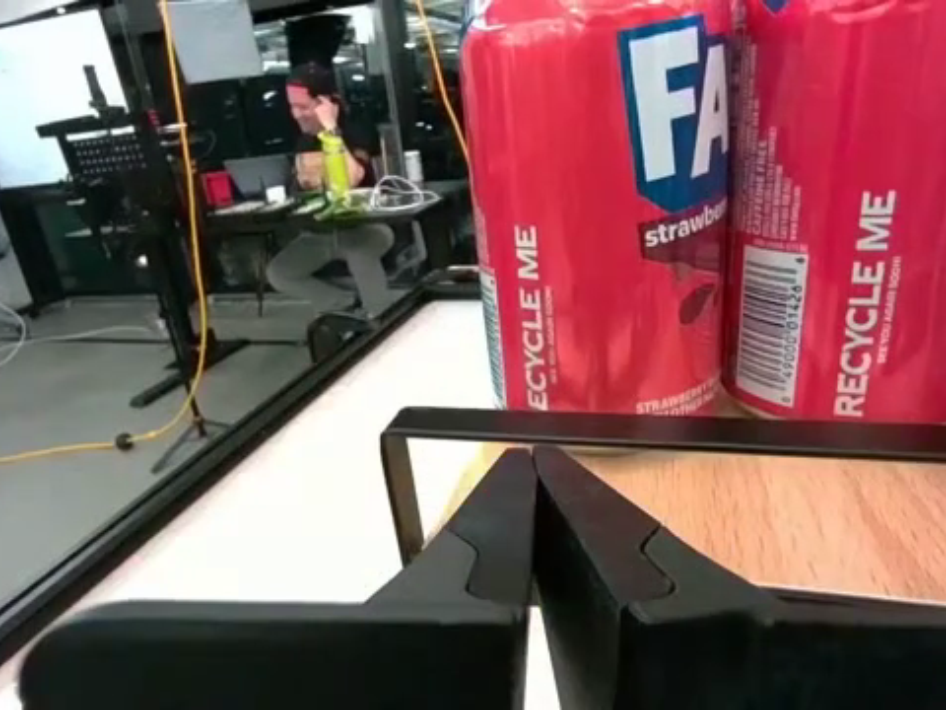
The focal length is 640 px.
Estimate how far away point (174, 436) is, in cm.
245.1
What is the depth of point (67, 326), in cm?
393.8
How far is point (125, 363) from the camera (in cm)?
321.6
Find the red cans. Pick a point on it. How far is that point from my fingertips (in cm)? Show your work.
Where the fingertips would meet: pixel (524, 473), depth ≈ 11.0 cm
Red cans: pixel (608, 198), depth ≈ 14.7 cm
Forward = object depth − fingertip depth = 14.7 − 11.0 = 3.7 cm
Right of the fingertips ≈ 2.3 cm
Down from the fingertips ≈ -5.7 cm
Distance = √(forward² + right² + down²) = √(3.7² + 2.3² + (-5.7)²) = 7.2 cm
